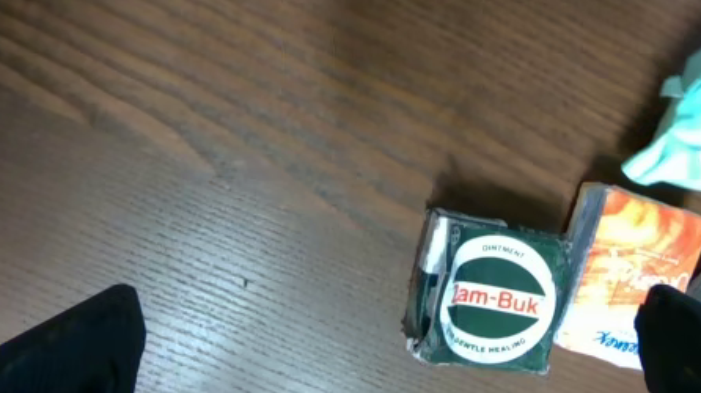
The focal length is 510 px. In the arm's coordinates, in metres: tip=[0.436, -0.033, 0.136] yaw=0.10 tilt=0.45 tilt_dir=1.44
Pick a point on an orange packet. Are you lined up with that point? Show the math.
Orange packet: pixel (645, 264)
Spot straight below the gripper: (349, 202)
Offset right in the image ~ 0.126 m
Offset up in the image ~ -0.024 m
Image right, in the arm's axes = (cos(yaw), sin(yaw)) = (cos(0.10), sin(0.10)) = (0.995, 0.100)
Image up, in the arm's axes = (-sin(yaw), cos(yaw)) = (-0.100, 0.995)
Move = offset right * image right + offset up * image up = 0.126 * (0.995, 0.100) + (-0.024) * (-0.100, 0.995) = (0.128, -0.011) m
Target = tip + move = (0.436, -0.033) + (0.128, -0.011) = (0.564, -0.044) m
Length of the move = sqrt(0.128**2 + (-0.011)**2) = 0.128 m
Lined up (within 0.02 m)? 0.128 >= 0.02, so no
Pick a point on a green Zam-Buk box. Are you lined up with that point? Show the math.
Green Zam-Buk box: pixel (497, 297)
Spot straight below the gripper: (349, 202)
Offset right in the image ~ 0.061 m
Offset up in the image ~ -0.036 m
Image right, in the arm's axes = (cos(yaw), sin(yaw)) = (cos(0.10), sin(0.10)) = (0.995, 0.100)
Image up, in the arm's axes = (-sin(yaw), cos(yaw)) = (-0.100, 0.995)
Move = offset right * image right + offset up * image up = 0.061 * (0.995, 0.100) + (-0.036) * (-0.100, 0.995) = (0.064, -0.030) m
Target = tip + move = (0.436, -0.033) + (0.064, -0.030) = (0.500, -0.063) m
Length of the move = sqrt(0.064**2 + (-0.030)**2) = 0.071 m
Lined up (within 0.02 m)? 0.071 >= 0.02, so no
